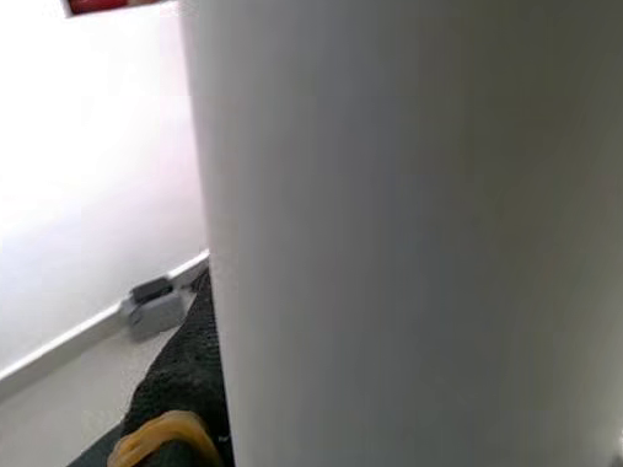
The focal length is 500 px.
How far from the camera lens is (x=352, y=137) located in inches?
1.91

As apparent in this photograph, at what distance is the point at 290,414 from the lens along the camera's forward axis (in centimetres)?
6.1

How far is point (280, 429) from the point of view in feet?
0.207

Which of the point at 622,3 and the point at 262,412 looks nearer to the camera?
the point at 622,3

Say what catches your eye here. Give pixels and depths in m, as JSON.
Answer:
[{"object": "leg", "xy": [417, 235], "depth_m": 0.050}]

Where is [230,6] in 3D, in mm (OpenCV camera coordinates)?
(-8, -23, 50)

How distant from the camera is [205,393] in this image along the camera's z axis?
0.069 m

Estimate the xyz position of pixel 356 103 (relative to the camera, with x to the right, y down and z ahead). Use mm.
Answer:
(4, -13, 48)

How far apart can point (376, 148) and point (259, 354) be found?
29mm

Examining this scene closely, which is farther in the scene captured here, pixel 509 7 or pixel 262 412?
pixel 262 412

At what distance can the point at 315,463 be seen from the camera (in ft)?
0.207

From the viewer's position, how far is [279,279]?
5.5 cm

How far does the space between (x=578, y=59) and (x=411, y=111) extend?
0.62 inches

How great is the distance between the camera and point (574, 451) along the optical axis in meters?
0.060

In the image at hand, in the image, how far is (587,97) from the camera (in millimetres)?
45

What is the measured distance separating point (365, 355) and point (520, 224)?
0.021 meters

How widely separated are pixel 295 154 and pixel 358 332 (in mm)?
20
